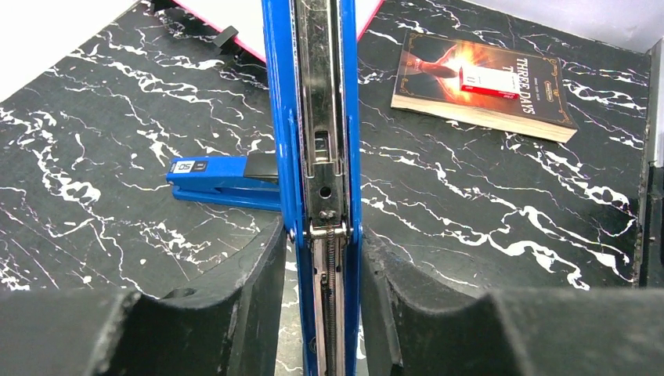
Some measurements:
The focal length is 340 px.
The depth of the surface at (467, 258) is 32 cm.
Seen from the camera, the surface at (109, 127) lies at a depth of 39 cm.
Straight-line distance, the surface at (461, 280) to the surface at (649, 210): 23 cm.
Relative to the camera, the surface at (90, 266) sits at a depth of 31 cm.
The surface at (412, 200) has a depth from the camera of 35 cm.
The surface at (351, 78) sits 11 cm from the camera.
